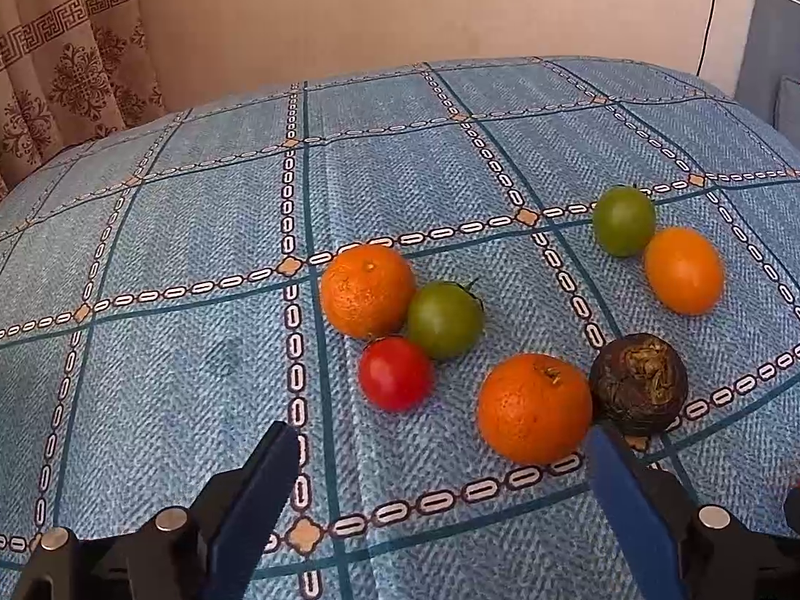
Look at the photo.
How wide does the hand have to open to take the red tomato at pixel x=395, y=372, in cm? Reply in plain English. The width across the red tomato at pixel x=395, y=372 works out to 2.8 cm.
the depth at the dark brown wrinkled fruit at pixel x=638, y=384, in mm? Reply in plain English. The dark brown wrinkled fruit at pixel x=638, y=384 has a depth from the camera of 147 mm.
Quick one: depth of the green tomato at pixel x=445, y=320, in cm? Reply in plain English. Looking through the camera, the green tomato at pixel x=445, y=320 is about 16.6 cm away.
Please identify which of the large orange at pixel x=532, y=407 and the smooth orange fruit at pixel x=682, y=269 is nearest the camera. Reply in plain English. Between the large orange at pixel x=532, y=407 and the smooth orange fruit at pixel x=682, y=269, the lens is nearest to the large orange.
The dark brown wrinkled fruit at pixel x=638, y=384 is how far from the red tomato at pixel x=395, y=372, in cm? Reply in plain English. Going straight from the red tomato at pixel x=395, y=372 to the dark brown wrinkled fruit at pixel x=638, y=384 covers 8.6 cm.
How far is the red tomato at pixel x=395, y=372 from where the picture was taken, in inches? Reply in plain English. Measured from the camera, the red tomato at pixel x=395, y=372 is 6.1 in away.
